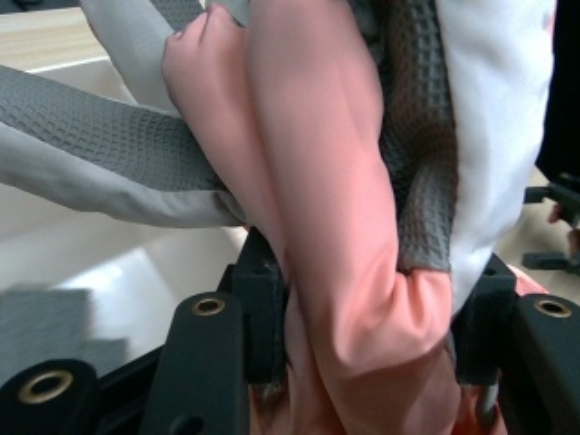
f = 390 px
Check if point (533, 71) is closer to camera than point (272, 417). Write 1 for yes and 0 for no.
1
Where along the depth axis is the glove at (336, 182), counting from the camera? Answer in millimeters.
69mm.
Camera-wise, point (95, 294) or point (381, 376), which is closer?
Point (381, 376).
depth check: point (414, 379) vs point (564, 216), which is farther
Point (564, 216).
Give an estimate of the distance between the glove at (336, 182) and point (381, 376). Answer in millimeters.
37mm.
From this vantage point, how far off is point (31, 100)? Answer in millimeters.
84mm.
